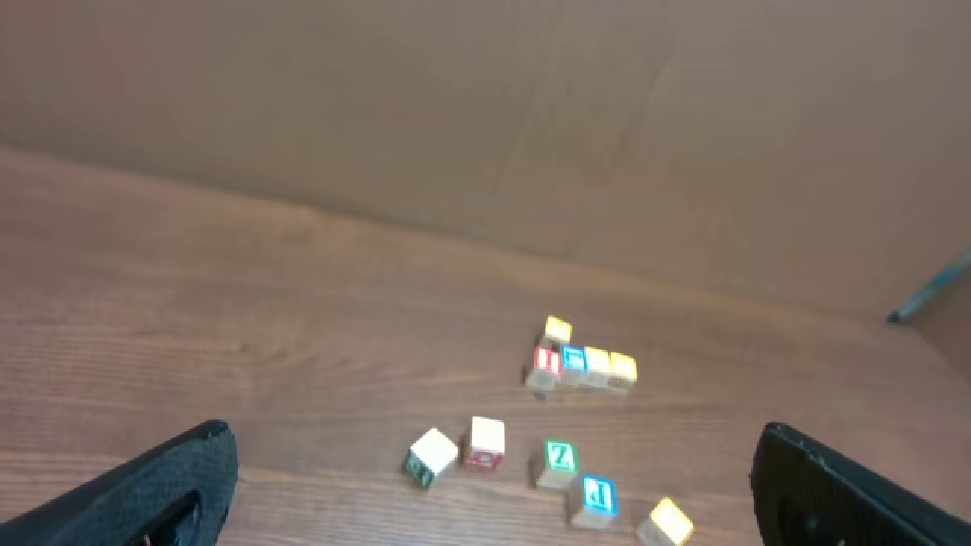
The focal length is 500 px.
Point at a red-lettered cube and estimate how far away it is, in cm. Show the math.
Location: (487, 434)
Opposite edges: (481, 467), (491, 418)
Size in the image = sqrt((491 - 481)**2 + (467 - 418)**2) = 50 px
Real size ~ 4.2 cm
Distance from the camera = focal length * real size / size in the image = 500 * 4.2 / 50 = 42.0 cm
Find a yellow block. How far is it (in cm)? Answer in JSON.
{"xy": [669, 517], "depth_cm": 41.5}
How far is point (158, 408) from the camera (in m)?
0.387
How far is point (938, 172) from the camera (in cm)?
72.3
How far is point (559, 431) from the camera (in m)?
0.493
